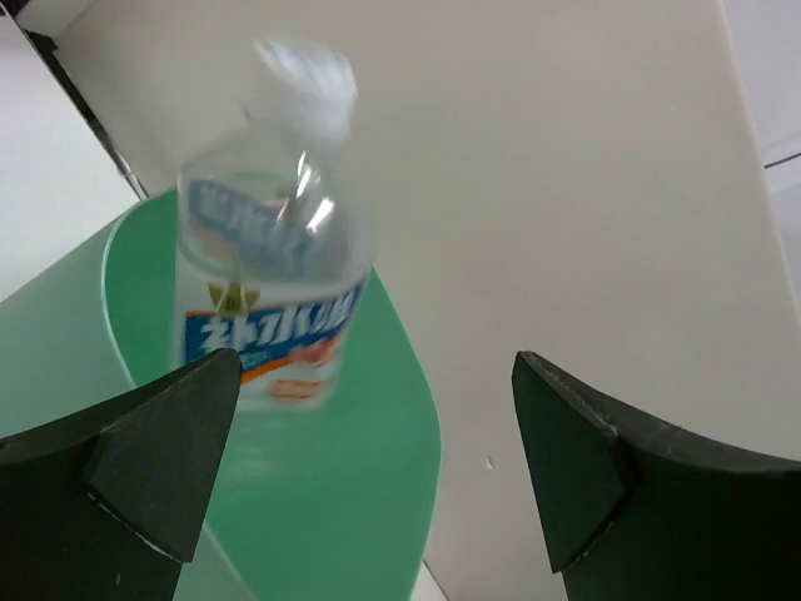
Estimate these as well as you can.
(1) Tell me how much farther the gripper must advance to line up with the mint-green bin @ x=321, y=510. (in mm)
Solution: 17 millimeters
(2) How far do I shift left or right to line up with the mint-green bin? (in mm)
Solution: left 40 millimeters
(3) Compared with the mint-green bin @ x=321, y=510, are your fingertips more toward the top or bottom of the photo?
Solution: top
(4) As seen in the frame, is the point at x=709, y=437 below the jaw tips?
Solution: yes
